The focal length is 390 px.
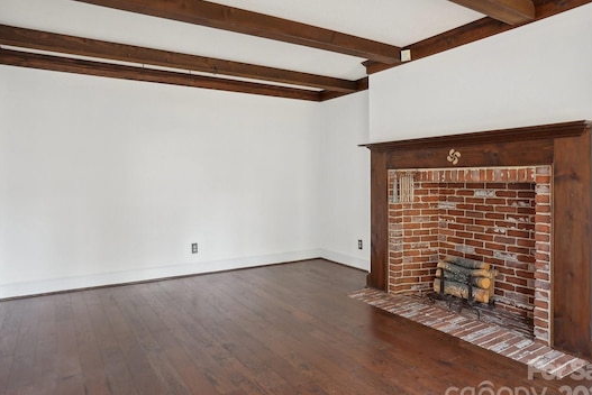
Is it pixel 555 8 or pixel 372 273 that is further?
pixel 372 273

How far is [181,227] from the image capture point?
4909 millimetres

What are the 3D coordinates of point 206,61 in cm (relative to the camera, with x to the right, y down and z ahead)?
(-96, -146, 413)

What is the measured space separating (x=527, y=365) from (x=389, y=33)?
2807mm

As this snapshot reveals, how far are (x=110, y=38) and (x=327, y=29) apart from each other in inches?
78.1

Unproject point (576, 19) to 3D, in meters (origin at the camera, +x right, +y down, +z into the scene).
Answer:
(1.92, -1.22, 2.72)

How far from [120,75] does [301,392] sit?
3.79 metres

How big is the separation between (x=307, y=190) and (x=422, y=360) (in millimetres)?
3484

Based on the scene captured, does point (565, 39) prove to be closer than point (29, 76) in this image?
Yes

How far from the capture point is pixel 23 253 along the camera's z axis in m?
4.04

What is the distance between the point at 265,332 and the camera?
10.5 feet

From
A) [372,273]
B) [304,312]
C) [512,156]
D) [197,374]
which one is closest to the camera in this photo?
[197,374]

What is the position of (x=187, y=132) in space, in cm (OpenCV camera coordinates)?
(-138, -82, 490)

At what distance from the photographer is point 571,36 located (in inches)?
108

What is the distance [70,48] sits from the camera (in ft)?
11.3

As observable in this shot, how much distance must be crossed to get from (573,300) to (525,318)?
0.76 meters

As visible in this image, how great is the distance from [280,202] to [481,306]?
2926 mm

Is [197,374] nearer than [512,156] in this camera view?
Yes

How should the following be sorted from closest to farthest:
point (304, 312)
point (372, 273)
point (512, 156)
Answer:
1. point (512, 156)
2. point (304, 312)
3. point (372, 273)

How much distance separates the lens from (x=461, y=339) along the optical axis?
3057 mm

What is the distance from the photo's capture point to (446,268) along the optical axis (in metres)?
3.89

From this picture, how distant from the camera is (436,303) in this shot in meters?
3.87

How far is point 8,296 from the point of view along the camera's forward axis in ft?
13.0
